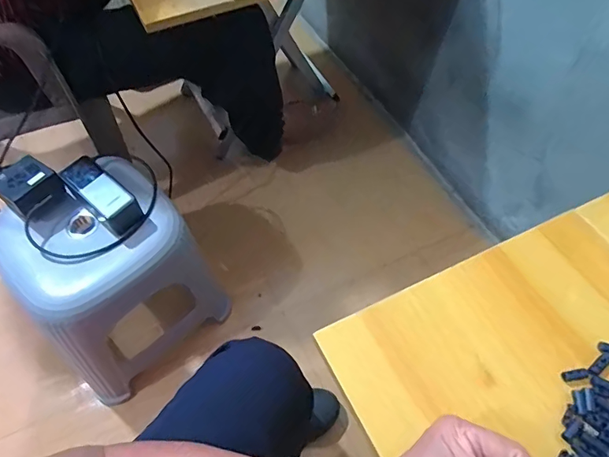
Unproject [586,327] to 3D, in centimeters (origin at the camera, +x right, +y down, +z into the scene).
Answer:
(23.1, 8.1, 38.2)

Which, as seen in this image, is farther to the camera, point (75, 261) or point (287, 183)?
point (287, 183)

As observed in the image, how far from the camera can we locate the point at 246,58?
822 millimetres

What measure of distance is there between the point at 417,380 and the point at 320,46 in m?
1.254

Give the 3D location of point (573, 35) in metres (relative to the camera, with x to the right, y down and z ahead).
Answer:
(0.405, -0.292, 0.702)

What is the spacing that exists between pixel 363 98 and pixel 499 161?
0.554m

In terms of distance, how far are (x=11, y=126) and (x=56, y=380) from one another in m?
0.457

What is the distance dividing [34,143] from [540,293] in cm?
105.7

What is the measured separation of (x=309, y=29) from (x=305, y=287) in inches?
34.60

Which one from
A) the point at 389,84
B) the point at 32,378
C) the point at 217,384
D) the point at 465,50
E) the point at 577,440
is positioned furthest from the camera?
the point at 389,84

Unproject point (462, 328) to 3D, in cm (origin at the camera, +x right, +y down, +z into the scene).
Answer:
(13.0, 8.3, 37.8)

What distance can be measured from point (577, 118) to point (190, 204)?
77.0cm

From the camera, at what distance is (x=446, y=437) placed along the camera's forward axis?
0.268 metres

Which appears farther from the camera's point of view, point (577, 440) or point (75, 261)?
point (75, 261)

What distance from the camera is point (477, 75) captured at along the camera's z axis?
867 mm

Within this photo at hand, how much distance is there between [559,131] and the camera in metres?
0.782

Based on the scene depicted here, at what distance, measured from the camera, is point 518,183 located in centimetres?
89.1

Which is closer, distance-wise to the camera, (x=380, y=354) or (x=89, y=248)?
(x=380, y=354)

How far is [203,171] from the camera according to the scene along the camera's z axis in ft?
3.446

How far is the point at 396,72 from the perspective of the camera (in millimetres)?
1231

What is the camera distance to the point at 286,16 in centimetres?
88.8

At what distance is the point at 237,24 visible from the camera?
760 mm

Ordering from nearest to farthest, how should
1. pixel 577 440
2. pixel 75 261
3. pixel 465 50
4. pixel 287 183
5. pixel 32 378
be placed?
pixel 577 440
pixel 75 261
pixel 32 378
pixel 465 50
pixel 287 183
